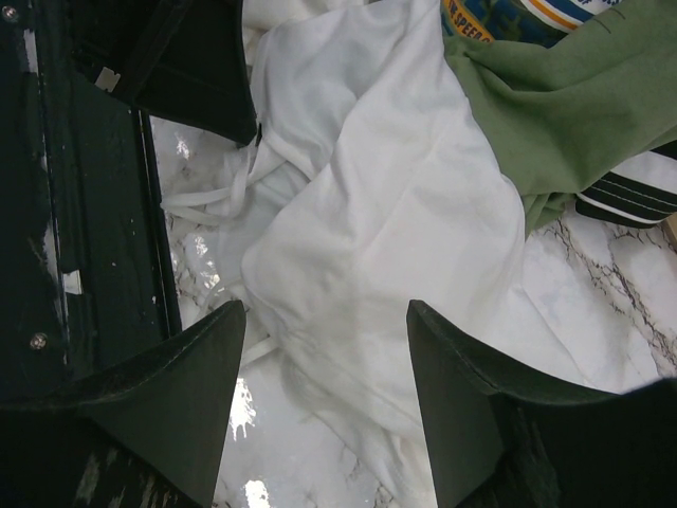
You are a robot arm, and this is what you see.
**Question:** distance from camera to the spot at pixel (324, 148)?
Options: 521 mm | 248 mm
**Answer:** 248 mm

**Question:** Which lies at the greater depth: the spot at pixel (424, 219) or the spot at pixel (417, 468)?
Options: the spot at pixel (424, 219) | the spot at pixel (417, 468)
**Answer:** the spot at pixel (417, 468)

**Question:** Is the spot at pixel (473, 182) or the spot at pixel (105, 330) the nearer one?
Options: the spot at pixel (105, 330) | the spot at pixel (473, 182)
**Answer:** the spot at pixel (473, 182)

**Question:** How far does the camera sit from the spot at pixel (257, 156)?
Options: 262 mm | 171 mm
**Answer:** 262 mm

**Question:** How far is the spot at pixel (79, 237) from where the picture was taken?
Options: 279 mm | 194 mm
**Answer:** 279 mm

